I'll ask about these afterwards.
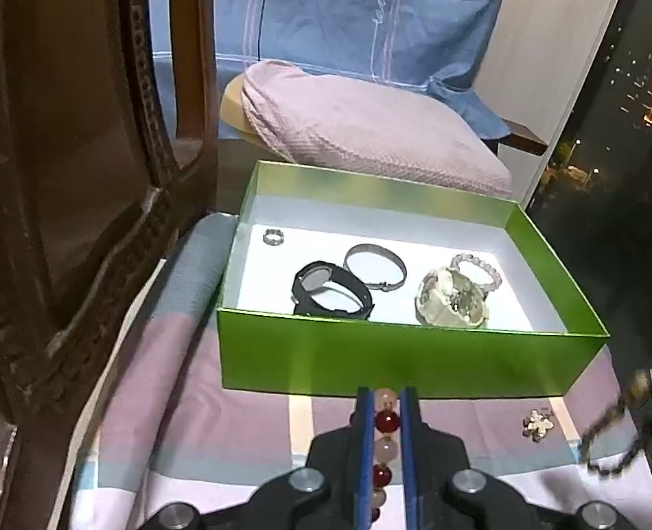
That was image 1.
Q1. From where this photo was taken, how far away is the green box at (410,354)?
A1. 25.1 cm

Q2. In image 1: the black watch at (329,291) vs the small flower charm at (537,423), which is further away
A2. The black watch

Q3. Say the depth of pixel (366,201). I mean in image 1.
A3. 41.0 cm

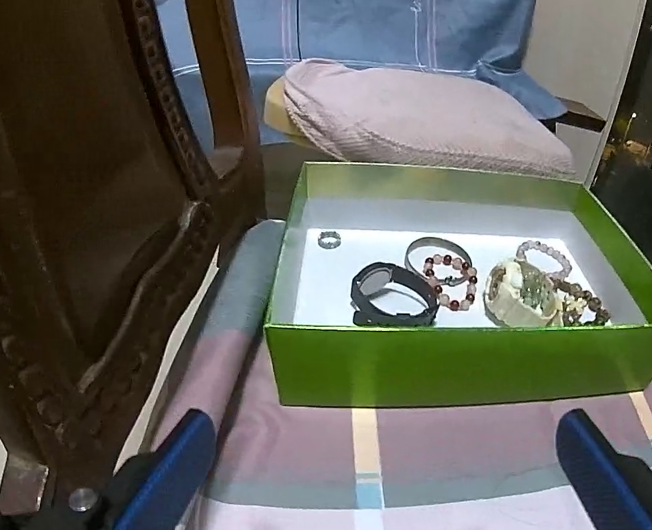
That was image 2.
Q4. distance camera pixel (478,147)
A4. 41.8 cm

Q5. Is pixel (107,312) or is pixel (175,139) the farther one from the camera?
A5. Pixel (175,139)

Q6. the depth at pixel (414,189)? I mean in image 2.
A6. 37.6 cm

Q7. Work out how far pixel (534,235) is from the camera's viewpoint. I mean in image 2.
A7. 39.3 cm

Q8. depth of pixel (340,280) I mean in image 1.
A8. 35.0 cm

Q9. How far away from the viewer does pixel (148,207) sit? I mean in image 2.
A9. 20.9 cm

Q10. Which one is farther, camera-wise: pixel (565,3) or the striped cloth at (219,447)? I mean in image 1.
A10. Pixel (565,3)

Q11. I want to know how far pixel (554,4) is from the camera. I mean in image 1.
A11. 88.1 cm

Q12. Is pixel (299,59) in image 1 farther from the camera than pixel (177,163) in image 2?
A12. Yep

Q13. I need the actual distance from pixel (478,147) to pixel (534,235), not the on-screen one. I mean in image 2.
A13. 11.1 cm

